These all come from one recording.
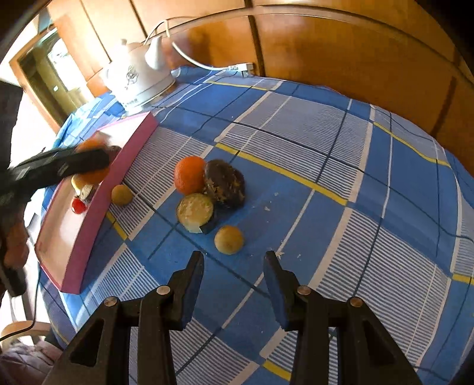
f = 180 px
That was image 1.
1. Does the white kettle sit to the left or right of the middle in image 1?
Left
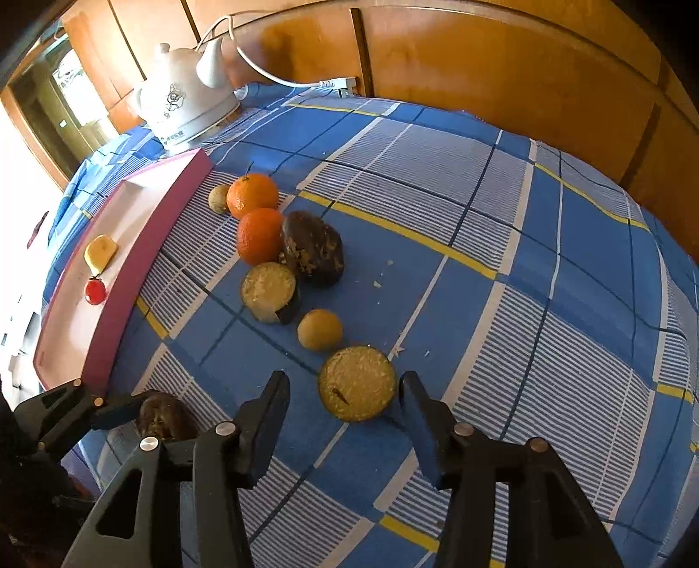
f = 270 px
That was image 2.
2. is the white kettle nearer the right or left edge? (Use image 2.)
Left
